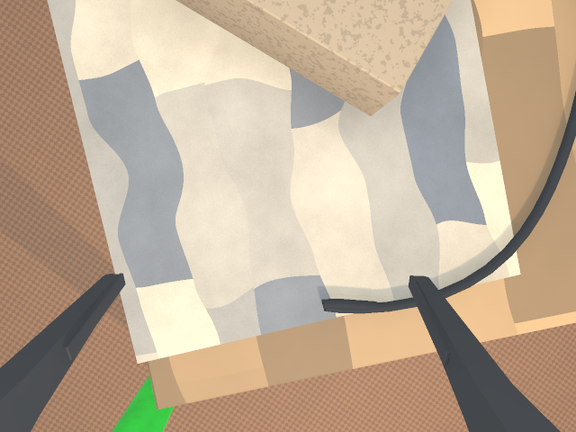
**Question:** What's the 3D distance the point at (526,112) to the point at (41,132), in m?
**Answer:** 1.224 m

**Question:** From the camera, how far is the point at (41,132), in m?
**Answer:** 1.091 m

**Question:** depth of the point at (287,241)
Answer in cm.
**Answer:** 25.1 cm

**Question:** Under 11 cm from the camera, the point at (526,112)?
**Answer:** nope

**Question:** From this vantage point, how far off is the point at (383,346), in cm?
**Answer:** 25.8 cm

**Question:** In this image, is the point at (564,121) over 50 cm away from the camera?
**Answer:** nope

